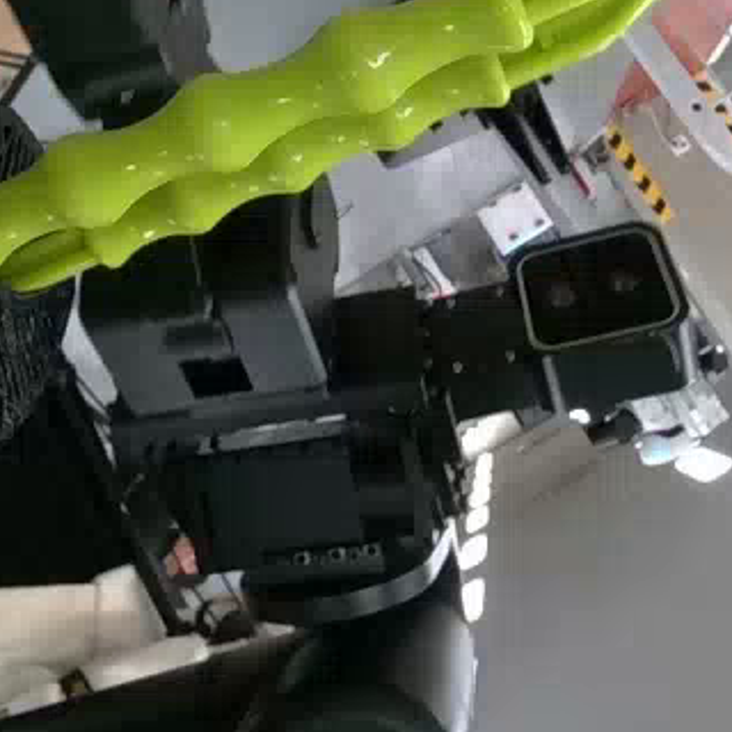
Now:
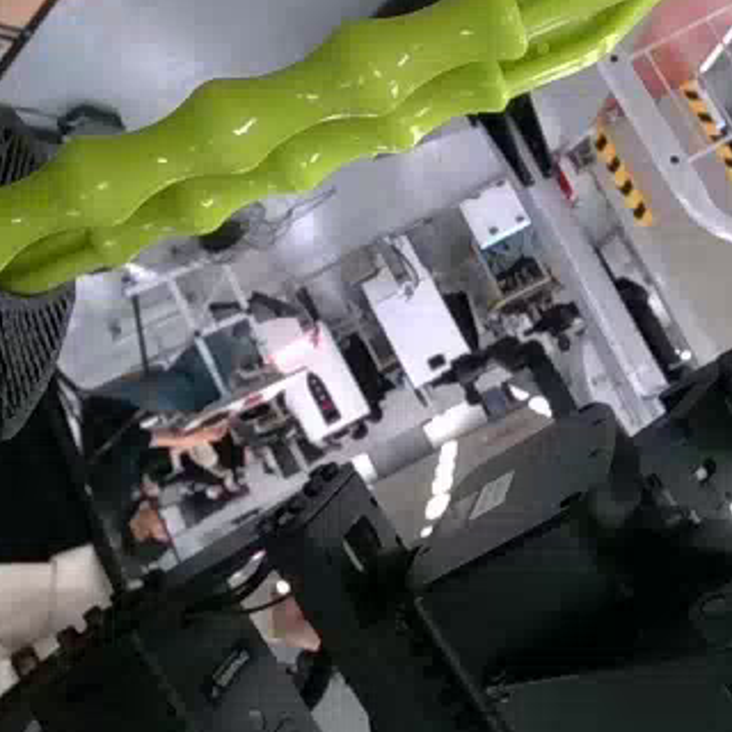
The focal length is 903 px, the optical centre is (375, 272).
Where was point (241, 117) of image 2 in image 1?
moved
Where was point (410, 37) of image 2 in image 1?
moved
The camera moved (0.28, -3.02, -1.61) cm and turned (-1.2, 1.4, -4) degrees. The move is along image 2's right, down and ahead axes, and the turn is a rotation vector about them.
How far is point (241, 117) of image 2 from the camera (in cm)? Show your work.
In image 1: it moved, so can't triangulate
Depth by eye ≈ 13.8 cm
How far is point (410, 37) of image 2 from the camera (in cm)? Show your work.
In image 1: it moved, so can't triangulate
Depth by eye ≈ 13.4 cm
